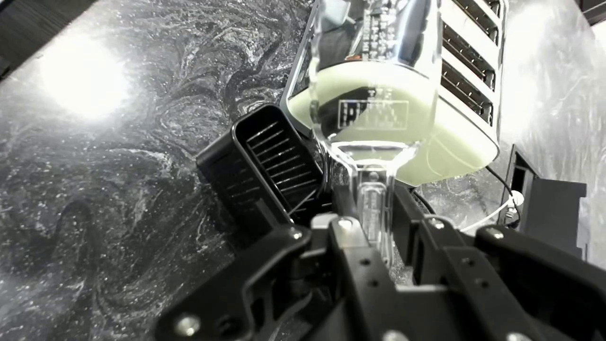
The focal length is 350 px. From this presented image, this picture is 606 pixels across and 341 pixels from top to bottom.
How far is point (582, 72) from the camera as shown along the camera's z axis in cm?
116.8

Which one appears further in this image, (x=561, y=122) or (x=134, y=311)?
(x=561, y=122)

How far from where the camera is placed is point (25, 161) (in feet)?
1.004

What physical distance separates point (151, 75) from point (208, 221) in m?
0.172

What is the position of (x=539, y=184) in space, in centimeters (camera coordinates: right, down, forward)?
(55.5, 3.1, 82.8)

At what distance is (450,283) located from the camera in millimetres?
93

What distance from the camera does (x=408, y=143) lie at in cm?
15.8

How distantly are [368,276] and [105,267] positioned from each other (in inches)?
12.44

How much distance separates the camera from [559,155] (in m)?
0.945

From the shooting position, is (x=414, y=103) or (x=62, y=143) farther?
(x=62, y=143)

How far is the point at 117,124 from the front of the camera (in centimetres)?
35.2

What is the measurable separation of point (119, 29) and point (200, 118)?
0.401 ft

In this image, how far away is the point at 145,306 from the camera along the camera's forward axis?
33.6cm

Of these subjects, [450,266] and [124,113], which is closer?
[450,266]

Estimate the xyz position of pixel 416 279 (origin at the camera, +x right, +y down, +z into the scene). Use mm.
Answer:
(42, 41, 131)

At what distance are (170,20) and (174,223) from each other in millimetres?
236

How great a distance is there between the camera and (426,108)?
15.6 cm
